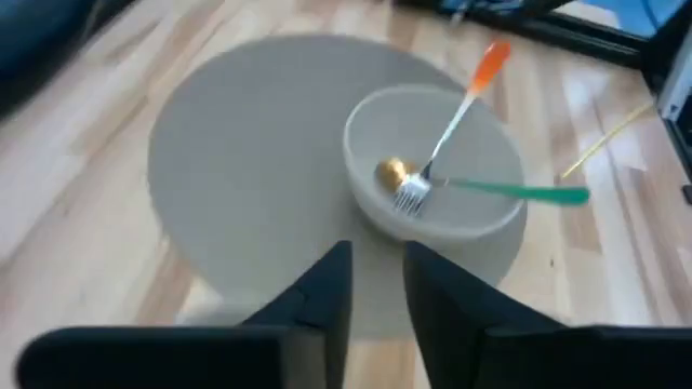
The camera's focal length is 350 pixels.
Please tell me the depth of the fork at pixel (449, 130) as seen from the camera.
32.0 cm

When you look at this photo, can you tell me which of the two, point (596, 157) or the green spoon at pixel (519, 192), is positioned farther away from the camera that took it?
point (596, 157)

Say the depth of point (586, 300).
31.6 cm

I need to know: is point (27, 307) over 15 cm from the camera? Write 1 for yes and 0 for no.
1

Figure out whether point (257, 191) or point (128, 18) is nearer the camera.
point (257, 191)

